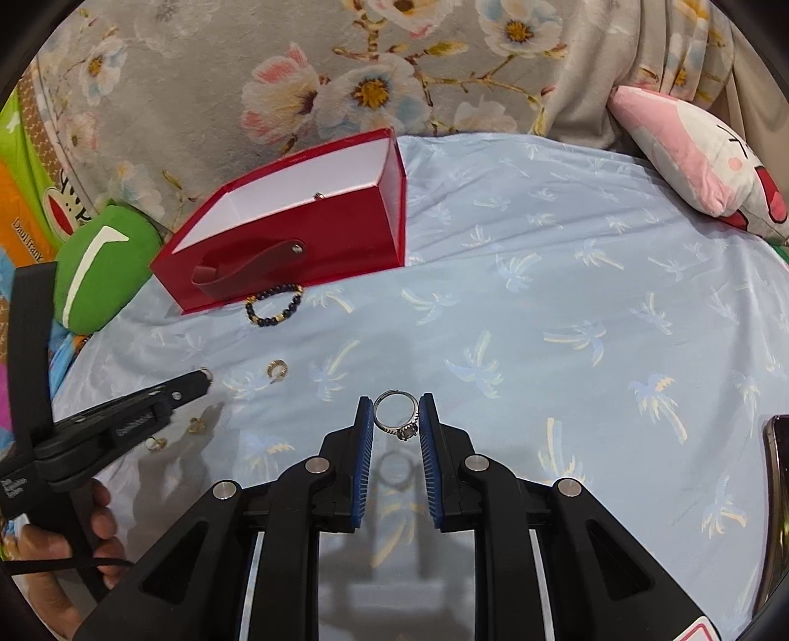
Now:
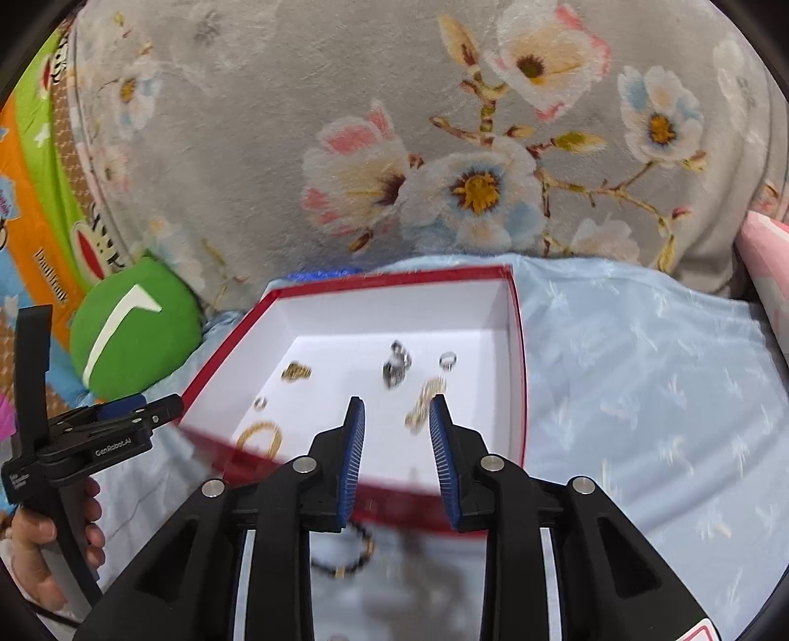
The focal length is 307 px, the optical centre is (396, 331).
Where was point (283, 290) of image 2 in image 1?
[230, 184]
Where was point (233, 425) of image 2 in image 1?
hidden
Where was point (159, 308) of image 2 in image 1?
[127, 238]
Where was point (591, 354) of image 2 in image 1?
[466, 178]
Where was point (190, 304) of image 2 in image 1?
[152, 231]
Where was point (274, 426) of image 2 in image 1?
hidden
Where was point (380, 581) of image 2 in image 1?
[310, 311]
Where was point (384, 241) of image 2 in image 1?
[306, 142]
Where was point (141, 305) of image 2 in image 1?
[111, 239]
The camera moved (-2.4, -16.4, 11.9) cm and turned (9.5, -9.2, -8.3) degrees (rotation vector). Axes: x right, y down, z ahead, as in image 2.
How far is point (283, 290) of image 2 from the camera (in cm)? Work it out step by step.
In image 1: (230, 184)
Lens distortion: too large to triangulate
Estimated depth ≈ 41.1 cm
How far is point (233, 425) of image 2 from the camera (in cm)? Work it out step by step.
In image 1: hidden, so can't triangulate
Estimated depth ≈ 33.0 cm
